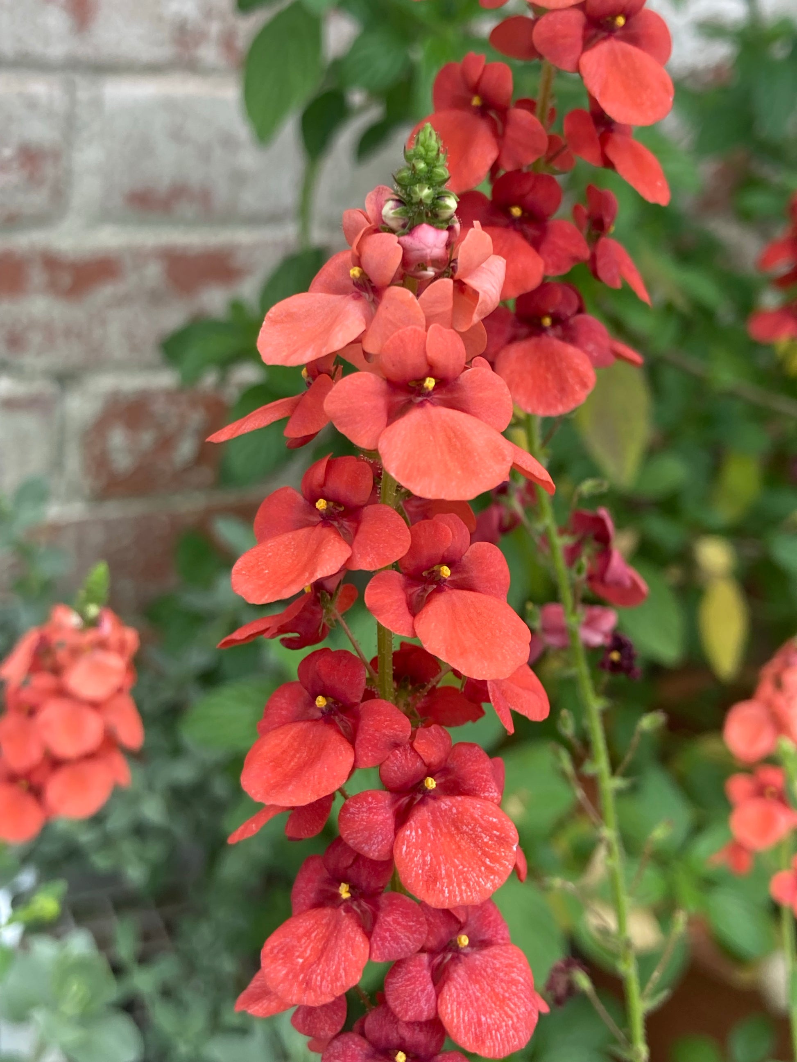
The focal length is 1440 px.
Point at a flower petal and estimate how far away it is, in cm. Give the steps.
Location: (455, 851)
Endpoints: (395, 868), (517, 833)
Span in pixels = sqrt((517 - 395)^2 + (868 - 833)^2) = 127 px
Real span: about 2.1 cm
Depth = focal length * real span / span in pixels = 1440 * 2.1 / 127 = 23.8 cm
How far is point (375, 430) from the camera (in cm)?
24.1
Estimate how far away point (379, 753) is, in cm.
24.9
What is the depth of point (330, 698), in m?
0.261
